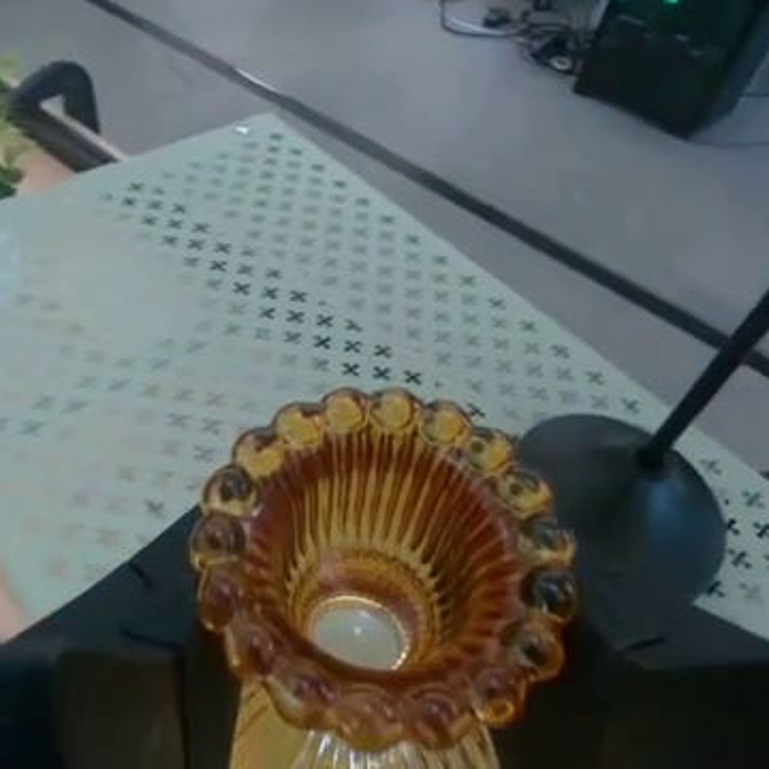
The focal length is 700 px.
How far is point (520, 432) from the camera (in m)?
0.24
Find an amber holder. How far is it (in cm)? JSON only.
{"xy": [381, 565], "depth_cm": 8.4}
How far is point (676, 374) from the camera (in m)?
1.61
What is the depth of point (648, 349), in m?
1.66
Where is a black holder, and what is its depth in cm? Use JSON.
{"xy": [637, 507], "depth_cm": 19.7}
